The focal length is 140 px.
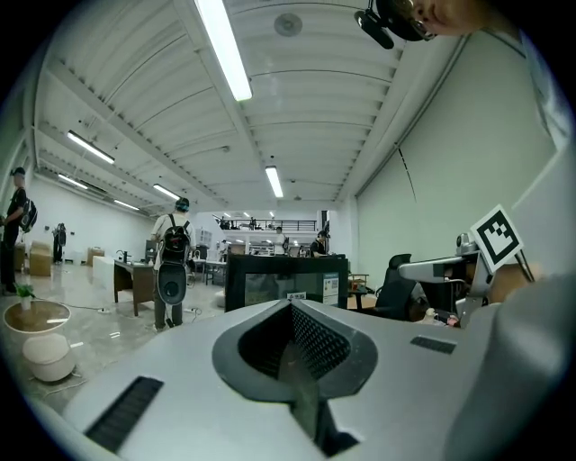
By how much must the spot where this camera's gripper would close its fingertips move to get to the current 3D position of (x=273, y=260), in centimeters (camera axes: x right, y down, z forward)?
(-4.7, 2.0, 22.3)

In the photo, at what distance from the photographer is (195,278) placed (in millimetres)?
3972

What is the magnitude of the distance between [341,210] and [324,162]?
1.556 m

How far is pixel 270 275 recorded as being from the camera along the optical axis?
0.325 m

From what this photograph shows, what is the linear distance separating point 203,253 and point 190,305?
2.526 metres

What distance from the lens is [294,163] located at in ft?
8.374

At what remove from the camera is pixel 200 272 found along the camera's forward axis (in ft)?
13.727

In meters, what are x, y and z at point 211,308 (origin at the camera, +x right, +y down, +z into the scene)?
(-1.466, 1.455, 2.158)

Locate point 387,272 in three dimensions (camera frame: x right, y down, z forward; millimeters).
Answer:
(1221, 507, 1427)

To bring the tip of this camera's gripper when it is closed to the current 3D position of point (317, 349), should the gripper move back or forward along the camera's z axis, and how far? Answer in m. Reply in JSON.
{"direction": "back", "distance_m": 0.038}

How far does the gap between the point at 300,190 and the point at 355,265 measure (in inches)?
93.34

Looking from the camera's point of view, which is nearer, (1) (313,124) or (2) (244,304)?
(2) (244,304)

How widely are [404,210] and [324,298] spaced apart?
187.2 cm

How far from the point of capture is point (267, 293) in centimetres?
31.4

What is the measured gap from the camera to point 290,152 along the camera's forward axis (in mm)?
2263

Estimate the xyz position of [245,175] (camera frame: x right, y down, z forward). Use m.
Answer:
(-1.016, -1.322, 2.959)

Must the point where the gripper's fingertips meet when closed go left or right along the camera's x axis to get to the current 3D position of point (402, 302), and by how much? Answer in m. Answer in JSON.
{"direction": "right", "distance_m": 1.071}

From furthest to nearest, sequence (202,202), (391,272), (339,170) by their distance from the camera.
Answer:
(202,202) > (339,170) > (391,272)

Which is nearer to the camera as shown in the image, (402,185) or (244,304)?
(244,304)

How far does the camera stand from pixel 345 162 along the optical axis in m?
2.424

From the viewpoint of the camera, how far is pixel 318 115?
1.505m

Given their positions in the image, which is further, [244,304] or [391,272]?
[391,272]

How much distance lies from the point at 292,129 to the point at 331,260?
2.119 m

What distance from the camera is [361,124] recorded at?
60.86 inches

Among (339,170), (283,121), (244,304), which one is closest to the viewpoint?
(244,304)

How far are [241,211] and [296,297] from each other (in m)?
4.418

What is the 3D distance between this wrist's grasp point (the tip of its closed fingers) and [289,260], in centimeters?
24.4
